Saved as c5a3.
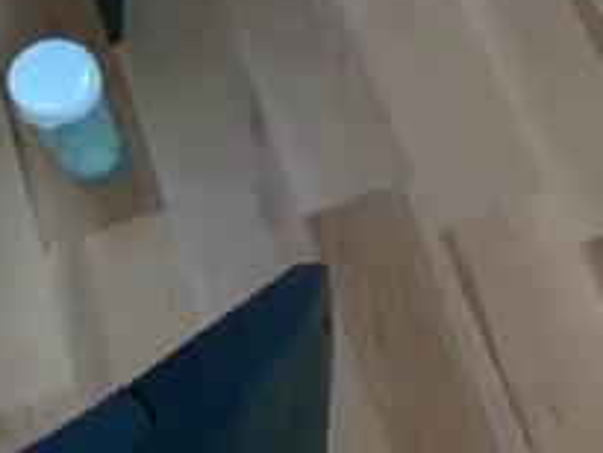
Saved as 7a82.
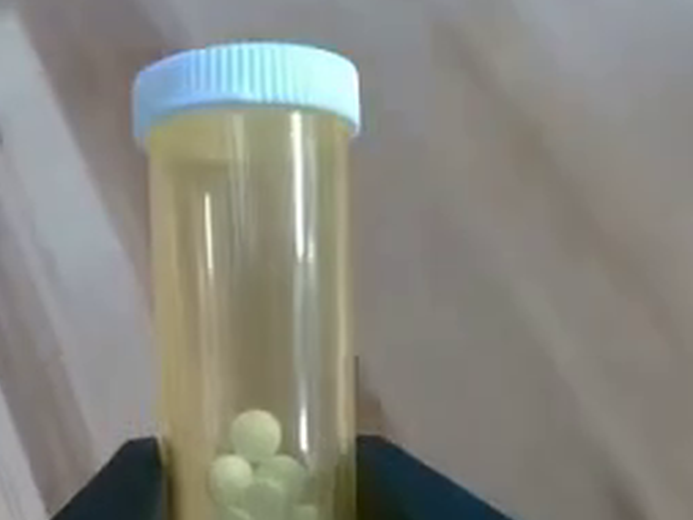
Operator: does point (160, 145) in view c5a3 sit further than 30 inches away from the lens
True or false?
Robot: false
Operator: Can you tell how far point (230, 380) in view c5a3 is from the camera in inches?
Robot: It's roughly 3.1 inches from the lens.
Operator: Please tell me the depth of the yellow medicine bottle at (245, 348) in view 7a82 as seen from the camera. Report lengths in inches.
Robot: Somewhere near 3.9 inches.
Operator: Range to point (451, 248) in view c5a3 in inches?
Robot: About 13.4 inches from the camera.
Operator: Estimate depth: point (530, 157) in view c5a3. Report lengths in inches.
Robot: 13.8 inches from the camera.
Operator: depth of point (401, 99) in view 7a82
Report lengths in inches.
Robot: About 10.1 inches.
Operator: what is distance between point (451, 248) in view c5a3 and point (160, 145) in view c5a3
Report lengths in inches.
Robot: Just about 4.4 inches.
